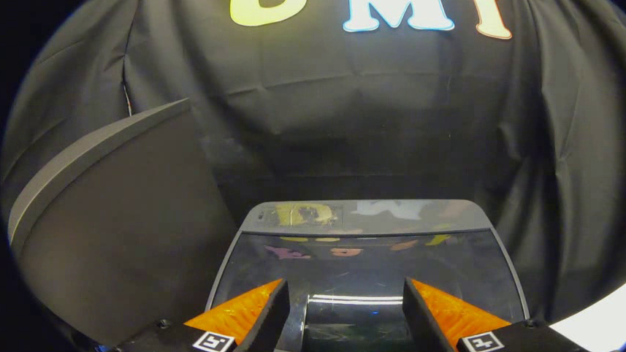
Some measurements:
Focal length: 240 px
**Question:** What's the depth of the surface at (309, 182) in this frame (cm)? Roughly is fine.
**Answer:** 92 cm

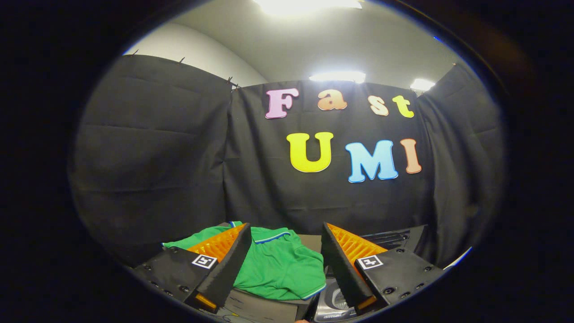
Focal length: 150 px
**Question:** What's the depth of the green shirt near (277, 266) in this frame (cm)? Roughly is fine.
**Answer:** 25 cm

